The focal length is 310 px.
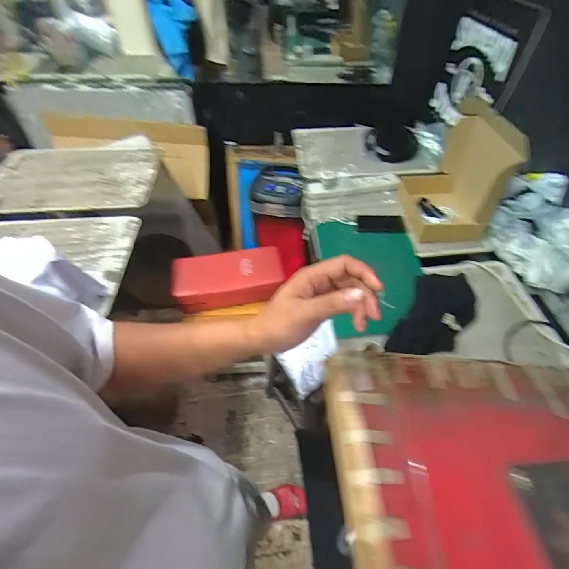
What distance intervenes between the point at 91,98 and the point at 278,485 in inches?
67.87

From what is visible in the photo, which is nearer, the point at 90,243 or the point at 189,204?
the point at 90,243

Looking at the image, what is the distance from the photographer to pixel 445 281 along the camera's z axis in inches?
34.23

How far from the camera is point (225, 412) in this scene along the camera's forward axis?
140.7 centimetres

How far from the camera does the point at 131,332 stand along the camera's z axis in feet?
1.301

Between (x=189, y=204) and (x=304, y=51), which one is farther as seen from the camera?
(x=304, y=51)

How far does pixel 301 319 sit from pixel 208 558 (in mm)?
234

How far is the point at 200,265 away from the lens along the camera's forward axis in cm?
124.5

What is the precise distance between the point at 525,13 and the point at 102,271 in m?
1.451

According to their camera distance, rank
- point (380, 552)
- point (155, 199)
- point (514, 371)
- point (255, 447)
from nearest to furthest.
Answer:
point (380, 552) → point (514, 371) → point (255, 447) → point (155, 199)

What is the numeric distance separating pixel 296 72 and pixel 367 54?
464 millimetres

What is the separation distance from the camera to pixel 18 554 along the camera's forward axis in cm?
16.8

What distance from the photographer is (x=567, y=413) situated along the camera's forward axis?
0.380m

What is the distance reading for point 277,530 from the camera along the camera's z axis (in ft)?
3.662

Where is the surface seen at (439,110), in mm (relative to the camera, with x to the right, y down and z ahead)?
(723, -801, 1439)

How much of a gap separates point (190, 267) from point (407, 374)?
1.027 meters

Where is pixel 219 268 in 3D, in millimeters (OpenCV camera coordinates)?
(-244, -57, 1240)

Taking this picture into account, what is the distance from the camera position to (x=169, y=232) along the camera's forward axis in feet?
5.718

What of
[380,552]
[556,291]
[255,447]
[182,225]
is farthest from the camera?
[182,225]

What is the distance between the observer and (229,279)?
4.023ft

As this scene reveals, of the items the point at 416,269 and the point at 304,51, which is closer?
the point at 416,269

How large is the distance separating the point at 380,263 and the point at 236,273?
561 mm

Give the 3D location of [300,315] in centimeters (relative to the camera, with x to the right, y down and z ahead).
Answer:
(1.6, 3.0, 29.4)
